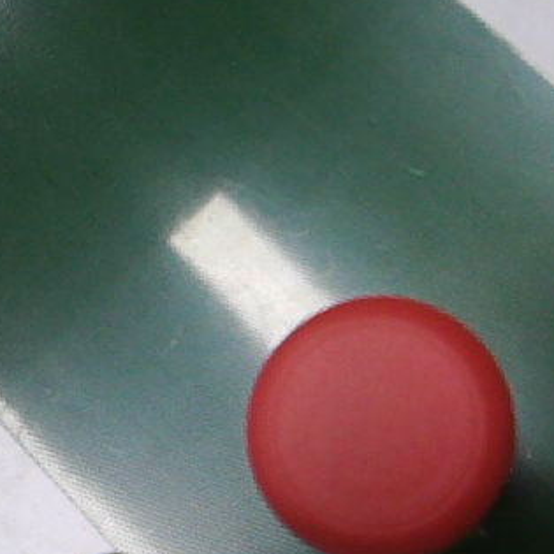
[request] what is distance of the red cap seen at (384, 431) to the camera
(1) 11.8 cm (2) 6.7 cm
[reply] (1) 11.8 cm
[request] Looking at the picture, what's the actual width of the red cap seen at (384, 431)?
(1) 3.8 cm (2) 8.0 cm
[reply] (1) 3.8 cm
